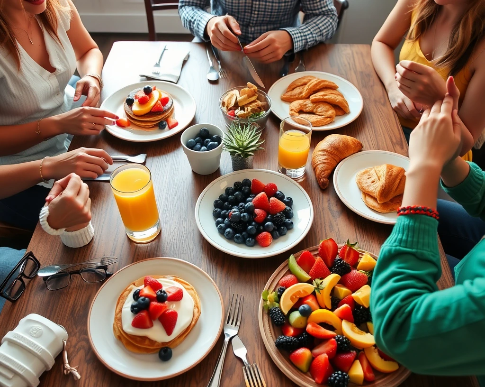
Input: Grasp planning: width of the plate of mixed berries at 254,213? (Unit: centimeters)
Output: 24.1 cm
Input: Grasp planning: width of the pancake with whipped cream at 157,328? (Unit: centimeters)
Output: 15.7 cm
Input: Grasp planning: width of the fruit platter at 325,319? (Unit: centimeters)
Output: 24.5 cm
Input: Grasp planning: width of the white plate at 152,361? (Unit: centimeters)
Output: 24.0 cm
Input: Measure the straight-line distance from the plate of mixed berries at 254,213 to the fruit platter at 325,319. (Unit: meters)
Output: 0.261 m
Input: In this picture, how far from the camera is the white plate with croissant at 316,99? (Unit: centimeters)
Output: 125.5 cm
